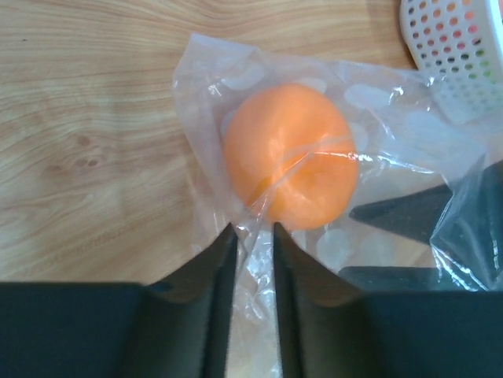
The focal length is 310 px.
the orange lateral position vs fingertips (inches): 0.7 to the right
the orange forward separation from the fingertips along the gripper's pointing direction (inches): 1.5
